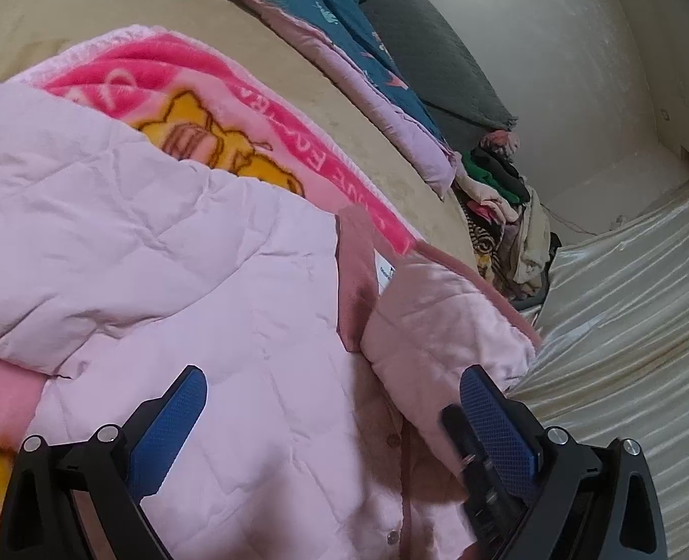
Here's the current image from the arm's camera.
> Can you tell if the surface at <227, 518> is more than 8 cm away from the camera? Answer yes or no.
Yes.
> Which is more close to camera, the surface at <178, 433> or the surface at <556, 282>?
The surface at <178, 433>.
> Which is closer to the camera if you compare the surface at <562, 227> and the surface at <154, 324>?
The surface at <154, 324>.
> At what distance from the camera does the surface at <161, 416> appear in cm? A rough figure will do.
7 cm.
